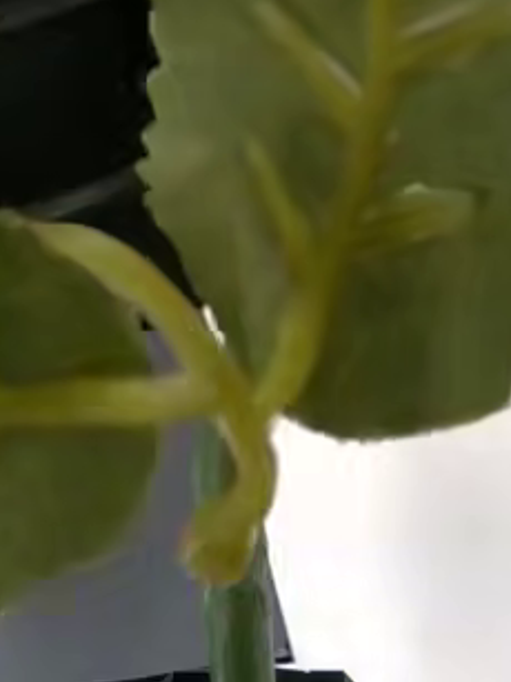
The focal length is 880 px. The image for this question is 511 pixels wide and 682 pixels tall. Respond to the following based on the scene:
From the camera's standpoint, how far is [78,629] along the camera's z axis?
2.32 meters

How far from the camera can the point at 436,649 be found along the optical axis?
47.1cm

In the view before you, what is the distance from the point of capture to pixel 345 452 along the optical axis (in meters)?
0.60

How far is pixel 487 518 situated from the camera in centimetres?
48.1

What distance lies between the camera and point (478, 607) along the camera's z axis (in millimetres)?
460

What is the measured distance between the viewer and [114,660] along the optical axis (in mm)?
2112

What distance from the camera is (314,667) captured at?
0.54 meters
